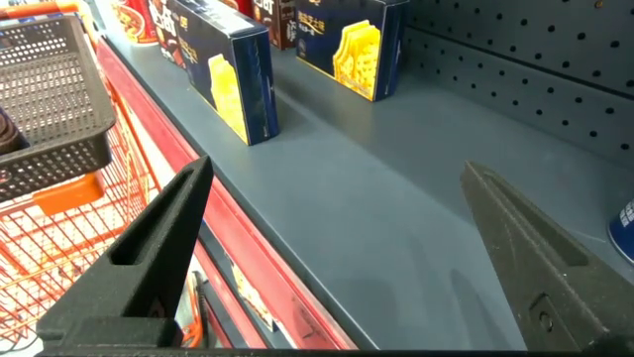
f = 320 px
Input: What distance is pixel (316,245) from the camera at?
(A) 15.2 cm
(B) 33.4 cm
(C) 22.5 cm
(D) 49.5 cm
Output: (C) 22.5 cm
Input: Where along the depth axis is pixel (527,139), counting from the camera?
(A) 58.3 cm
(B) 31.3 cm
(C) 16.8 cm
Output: (B) 31.3 cm
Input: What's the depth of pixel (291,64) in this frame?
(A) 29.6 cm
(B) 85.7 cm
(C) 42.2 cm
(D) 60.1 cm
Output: (C) 42.2 cm
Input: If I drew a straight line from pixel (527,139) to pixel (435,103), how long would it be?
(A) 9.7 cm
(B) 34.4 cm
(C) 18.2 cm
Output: (A) 9.7 cm
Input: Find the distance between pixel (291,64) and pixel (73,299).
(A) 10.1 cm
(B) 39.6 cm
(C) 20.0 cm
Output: (B) 39.6 cm
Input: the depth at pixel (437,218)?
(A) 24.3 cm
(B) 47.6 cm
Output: (A) 24.3 cm
